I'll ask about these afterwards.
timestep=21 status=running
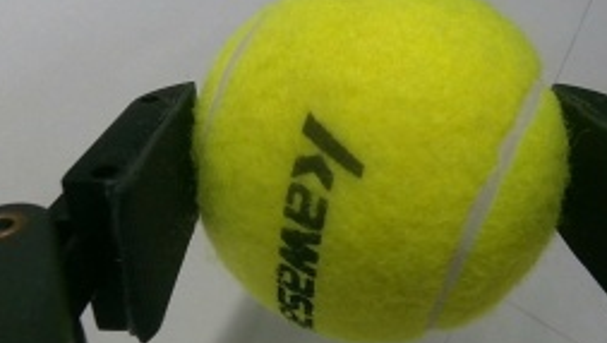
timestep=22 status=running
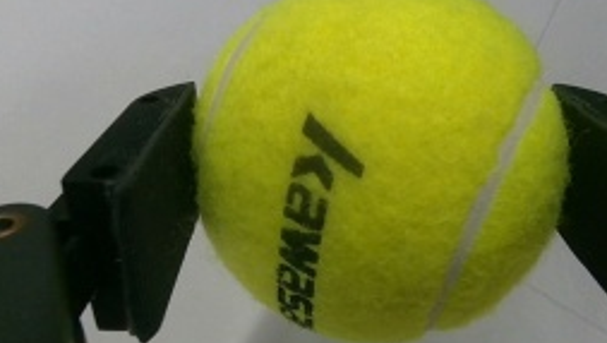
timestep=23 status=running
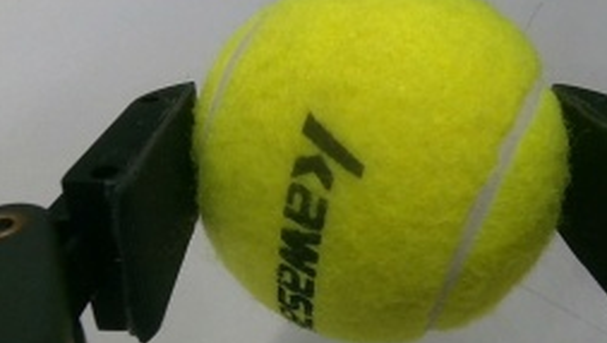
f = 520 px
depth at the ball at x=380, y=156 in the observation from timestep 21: 7.5 centimeters
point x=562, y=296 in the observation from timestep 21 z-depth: 17.0 centimeters
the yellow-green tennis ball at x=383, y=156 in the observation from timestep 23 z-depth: 7.6 centimeters
